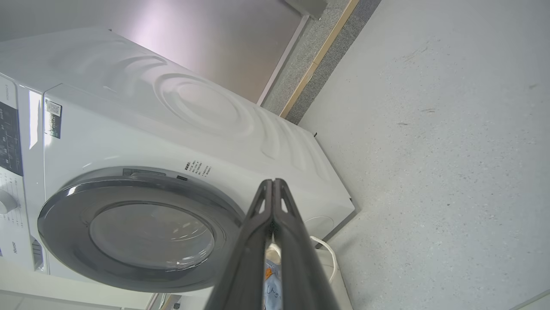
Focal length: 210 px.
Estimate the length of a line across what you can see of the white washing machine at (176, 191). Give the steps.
Actual size ~ 70.7 cm
Edge pixels: (176, 64), (176, 292)
Size in the image = 292 - 64 = 228 px
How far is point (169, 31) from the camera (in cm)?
112.0
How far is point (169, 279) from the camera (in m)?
0.639
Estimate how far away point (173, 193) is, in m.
0.414
